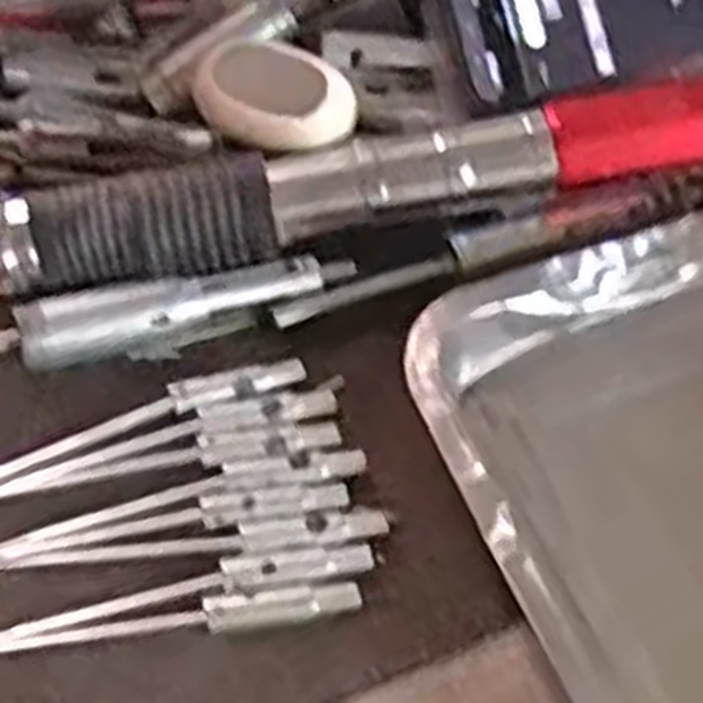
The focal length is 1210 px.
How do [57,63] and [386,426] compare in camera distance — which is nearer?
[386,426]

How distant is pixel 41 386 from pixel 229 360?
69 mm

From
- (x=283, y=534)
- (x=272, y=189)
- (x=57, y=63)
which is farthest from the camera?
(x=57, y=63)

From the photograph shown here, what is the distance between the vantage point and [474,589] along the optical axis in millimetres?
408

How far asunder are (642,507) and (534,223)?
12.7 cm

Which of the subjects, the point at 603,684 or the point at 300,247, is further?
the point at 300,247

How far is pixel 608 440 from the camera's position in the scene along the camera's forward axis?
1.465ft

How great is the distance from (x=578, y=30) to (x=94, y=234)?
21.3cm

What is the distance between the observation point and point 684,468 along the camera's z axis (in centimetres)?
44.4

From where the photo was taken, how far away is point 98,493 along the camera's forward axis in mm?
426

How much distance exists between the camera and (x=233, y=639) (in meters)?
0.395

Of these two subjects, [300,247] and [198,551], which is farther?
[300,247]

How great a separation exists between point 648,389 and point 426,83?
0.531ft

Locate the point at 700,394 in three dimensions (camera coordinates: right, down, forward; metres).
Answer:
(0.133, 0.016, 0.457)

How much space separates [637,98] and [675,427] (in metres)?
0.133

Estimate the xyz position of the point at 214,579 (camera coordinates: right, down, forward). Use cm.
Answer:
(-4.5, 7.6, 40.4)

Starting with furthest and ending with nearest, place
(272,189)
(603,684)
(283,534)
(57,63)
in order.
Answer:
(57,63) > (272,189) > (283,534) > (603,684)

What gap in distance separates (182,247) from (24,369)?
74mm

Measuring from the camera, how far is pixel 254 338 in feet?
1.528

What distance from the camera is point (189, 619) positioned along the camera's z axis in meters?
0.397

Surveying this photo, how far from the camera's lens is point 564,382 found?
45.5 centimetres

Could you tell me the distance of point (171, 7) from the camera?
55.8 centimetres

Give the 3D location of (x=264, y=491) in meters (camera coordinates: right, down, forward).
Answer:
(-0.030, 0.049, 0.424)
